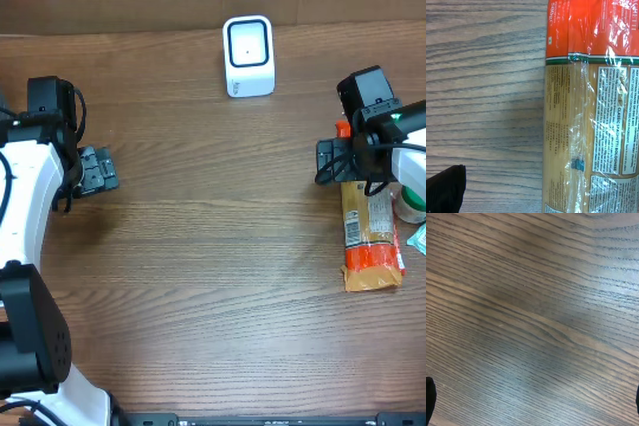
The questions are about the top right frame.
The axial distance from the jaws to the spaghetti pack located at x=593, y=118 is 4.7 cm.
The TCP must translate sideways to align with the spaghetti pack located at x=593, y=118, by 2.4 cm to the right.
